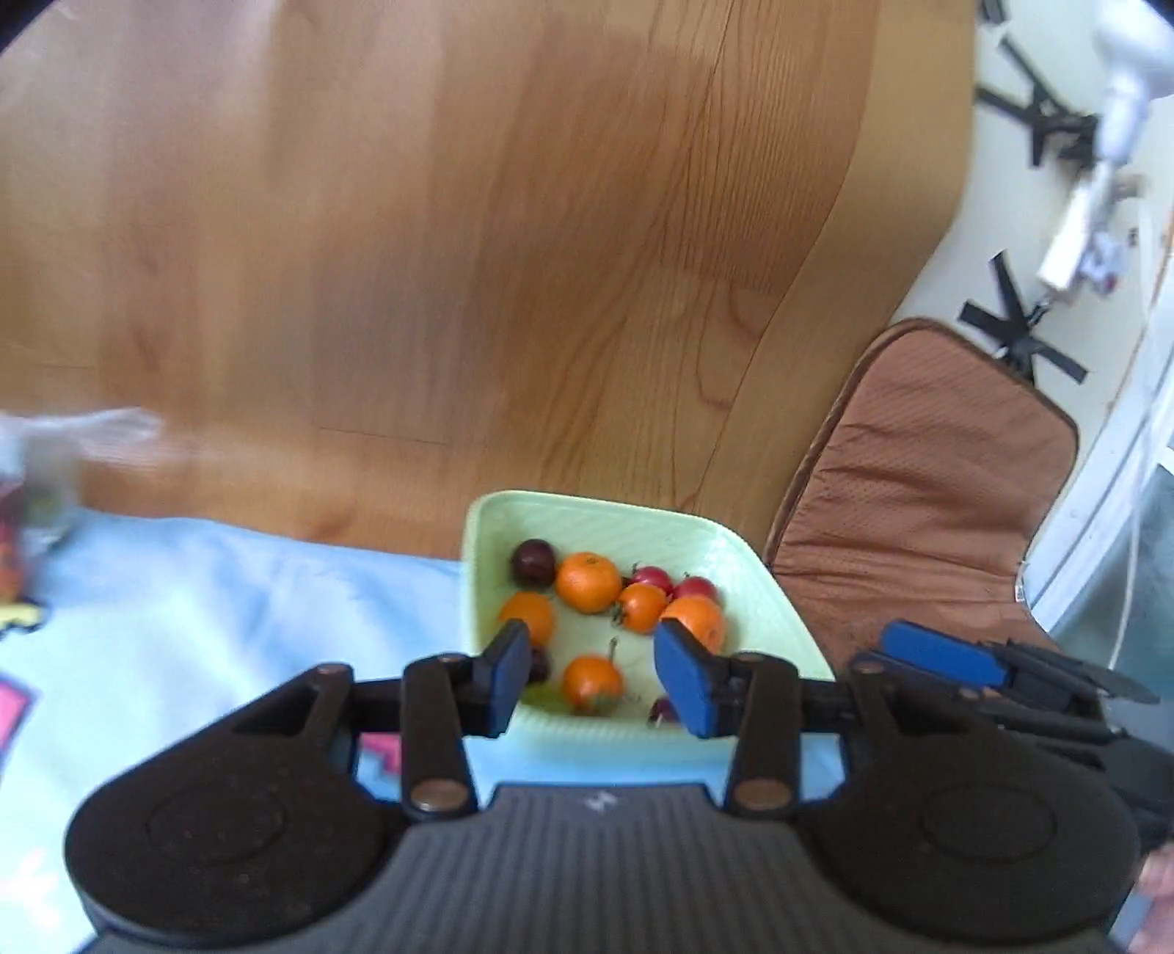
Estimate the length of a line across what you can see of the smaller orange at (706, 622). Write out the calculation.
Actual span ≈ 3.5 cm
Endpoints: (673, 600), (725, 635)
Span in pixels = √((725 - 673)² + (635 - 600)²) = 63 px
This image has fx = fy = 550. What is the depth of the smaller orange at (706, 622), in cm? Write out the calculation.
Depth = focal length · actual span / span in pixels = 550 · 3.5 / 63 = 30.6 cm
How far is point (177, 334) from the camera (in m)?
0.25
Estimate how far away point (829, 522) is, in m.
0.39
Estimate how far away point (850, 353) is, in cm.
33.4
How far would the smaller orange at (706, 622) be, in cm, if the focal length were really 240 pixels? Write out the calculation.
Depth = focal length · actual span / span in pixels = 240 · 3.5 / 63 = 13.3 cm
